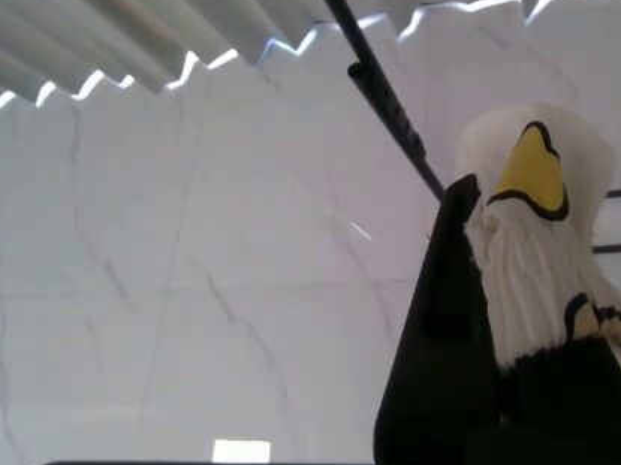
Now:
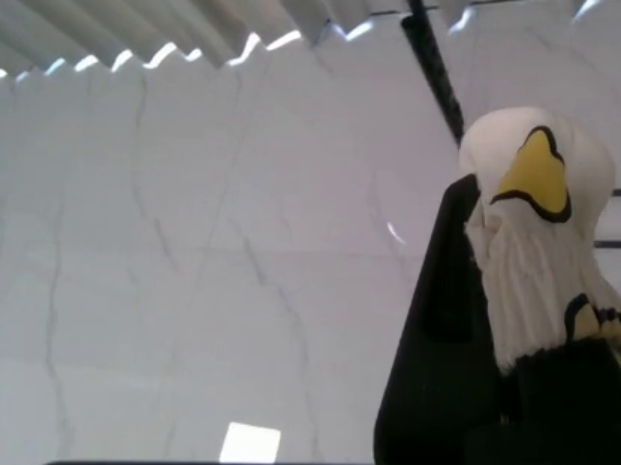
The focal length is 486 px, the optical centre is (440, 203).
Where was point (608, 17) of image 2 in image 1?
[562, 13]
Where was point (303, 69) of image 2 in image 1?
[248, 87]
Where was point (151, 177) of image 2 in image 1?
[96, 217]
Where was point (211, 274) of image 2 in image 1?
[174, 318]
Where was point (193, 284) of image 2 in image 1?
[156, 331]
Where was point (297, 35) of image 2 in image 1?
[234, 53]
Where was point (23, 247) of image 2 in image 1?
out of view
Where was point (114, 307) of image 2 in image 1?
[71, 363]
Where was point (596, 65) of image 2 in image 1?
[553, 63]
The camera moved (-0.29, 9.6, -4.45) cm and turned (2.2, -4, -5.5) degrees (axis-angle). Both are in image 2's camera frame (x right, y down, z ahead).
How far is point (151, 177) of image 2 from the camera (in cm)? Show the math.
Match in image 1: (96, 217)
Lens distortion: small
Corrected for the turn = (96, 217) rotated by (-2.2, 4, 5.5) degrees = (144, 205)
Disparity in y = 205 − 177 = 28 px
Pixels from centre = 205 − 203 = 2 px
Depth = (focal length × move down − pixels from centre × move ahead) ÷ disparity = (486 × 9.6 − 2 × (-4.45)) ÷ 28 = (4665.6 − (-8.9)) ÷ 28 = 4674.5 ÷ 28 = 166.9 cm
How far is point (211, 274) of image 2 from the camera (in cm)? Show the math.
Match in image 1: (174, 318)
Lens distortion: small
Corrected for the turn = (174, 318) rotated by (-2.2, 4, 5.5) degrees = (204, 310)
Disparity in y = 310 − 274 = 36 px
Pixels from centre = 310 − 203 = 107 px
Depth = (focal length × move down − pixels from centre × move ahead) ÷ disparity = (486 × 9.6 − 107 × (-4.45)) ÷ 36 = (4665.6 − (-476.15)) ÷ 36 = 5141.75 ÷ 36 = 142.8 cm
